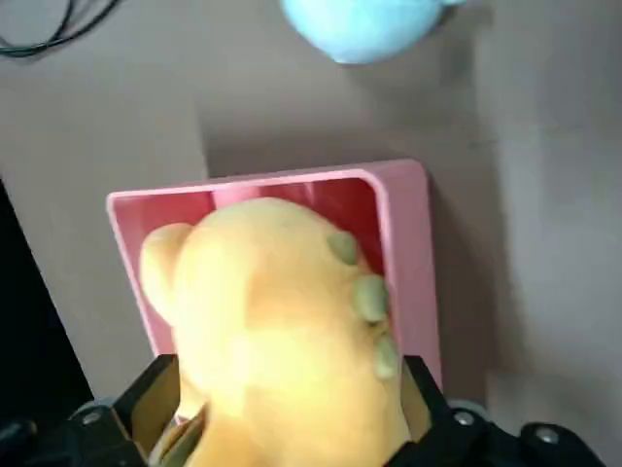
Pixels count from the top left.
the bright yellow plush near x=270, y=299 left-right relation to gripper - left
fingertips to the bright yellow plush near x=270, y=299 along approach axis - 2.0 centimetres
